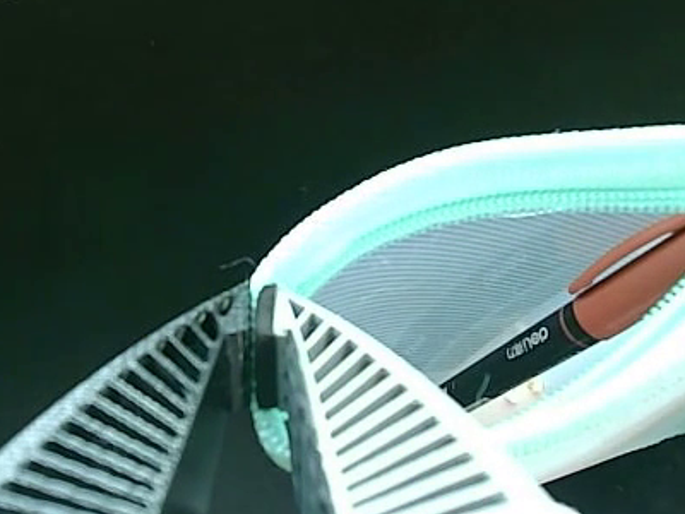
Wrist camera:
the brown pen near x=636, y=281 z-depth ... 164 mm
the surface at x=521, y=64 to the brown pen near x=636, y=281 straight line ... 111 mm
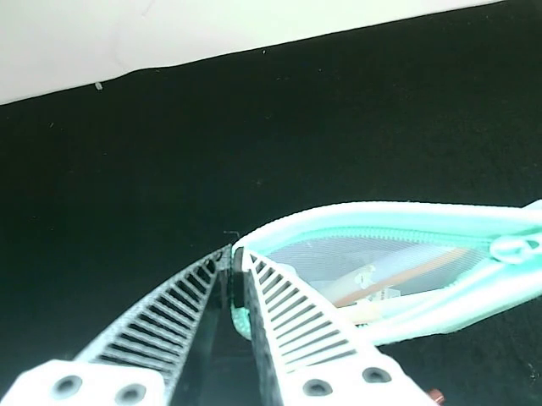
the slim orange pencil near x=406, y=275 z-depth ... 167 mm
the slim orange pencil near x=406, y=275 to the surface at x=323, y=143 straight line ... 128 mm
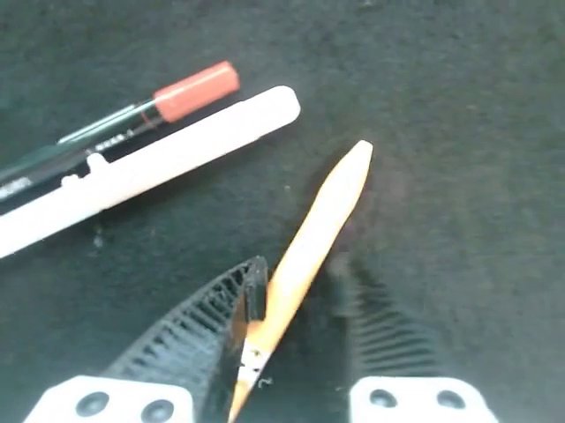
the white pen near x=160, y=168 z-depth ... 123 mm
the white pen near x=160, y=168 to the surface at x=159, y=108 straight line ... 19 mm
